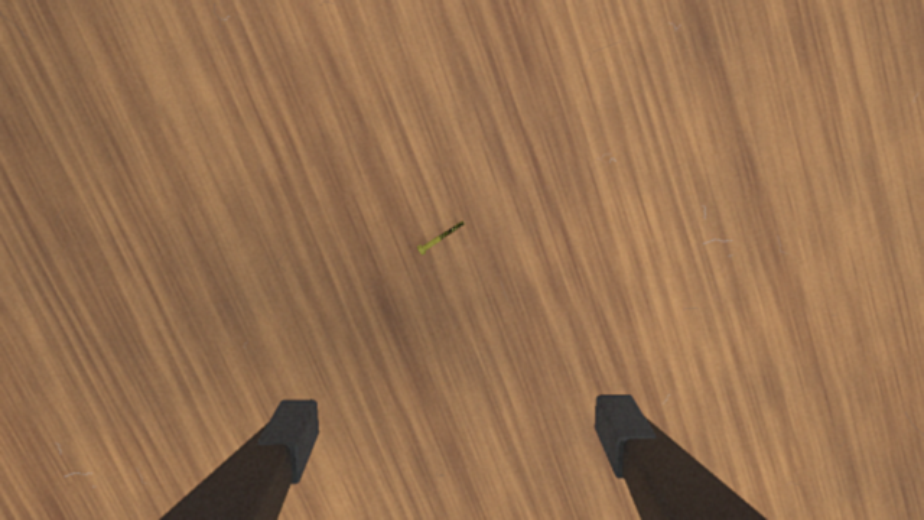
[request] is point (120,270) more right than the gripper fingers
True or false?
[reply] false
[request] Should you shift left or right to be lined up with point (145,237)? Use a full sentence.
[reply] The side of the gripper that point (145,237) is on is the left.
[request] Tell me how far the end effector's fingertips are from the bolt. Tell me briefly.
[reply] Distance from the fingertips to the bolt: 7.5 in.
[request] To grab point (61,439), do I steer left or right? Use a full sentence.
[reply] The side of the gripper that point (61,439) is on is the left.
